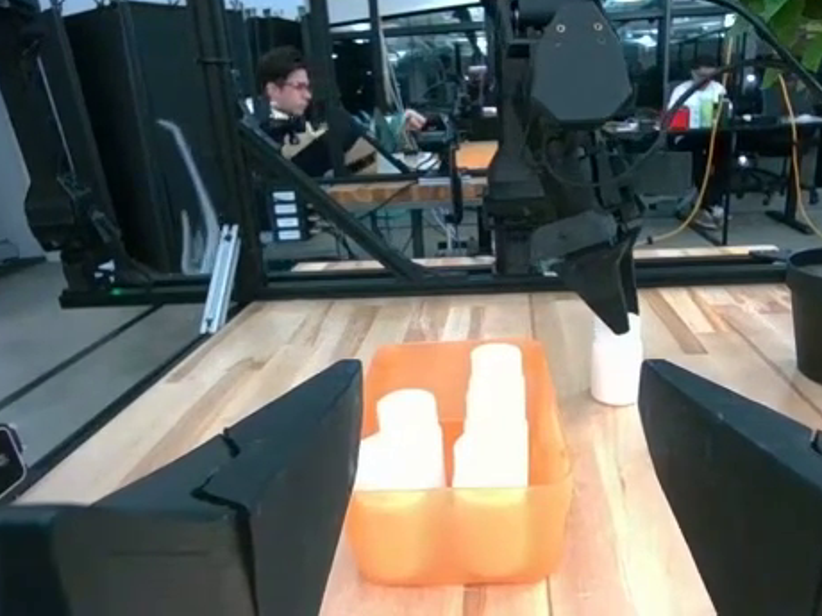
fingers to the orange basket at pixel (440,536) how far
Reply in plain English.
I estimate 20.0 centimetres.
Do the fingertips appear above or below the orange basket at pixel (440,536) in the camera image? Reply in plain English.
The fingertips appear above the orange basket at pixel (440,536) in the camera image.
